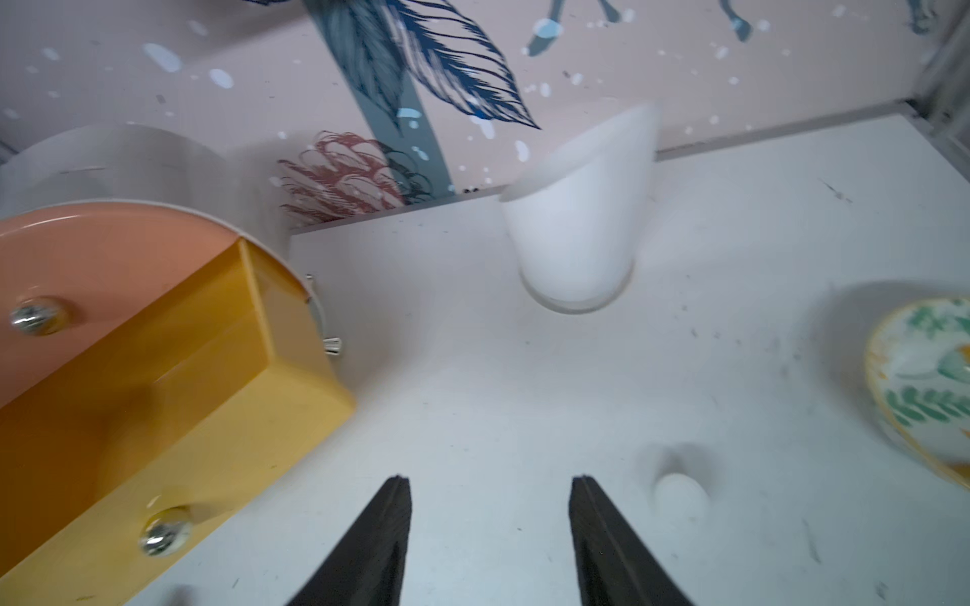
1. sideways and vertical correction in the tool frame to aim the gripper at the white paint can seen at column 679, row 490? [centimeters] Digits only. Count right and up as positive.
(12.6, -11.7)
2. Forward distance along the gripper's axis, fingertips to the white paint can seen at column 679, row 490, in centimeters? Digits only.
8.6
